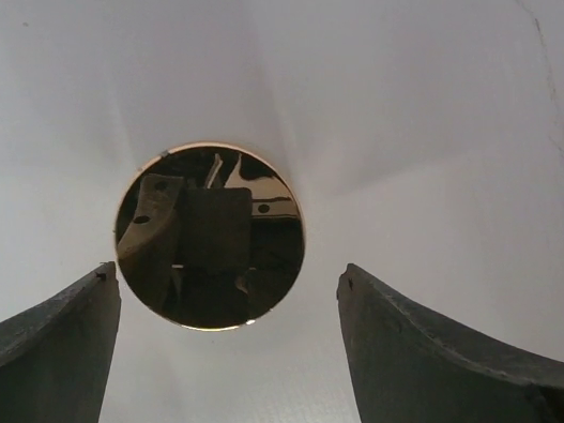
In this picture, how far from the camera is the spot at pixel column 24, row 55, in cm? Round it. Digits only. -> 16
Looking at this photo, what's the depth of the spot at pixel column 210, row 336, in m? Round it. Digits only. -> 0.18
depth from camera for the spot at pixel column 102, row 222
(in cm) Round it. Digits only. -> 17
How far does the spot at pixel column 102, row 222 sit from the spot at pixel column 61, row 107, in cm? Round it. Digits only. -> 4
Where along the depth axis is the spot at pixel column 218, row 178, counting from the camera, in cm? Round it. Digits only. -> 13
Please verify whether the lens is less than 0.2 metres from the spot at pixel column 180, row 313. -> Yes
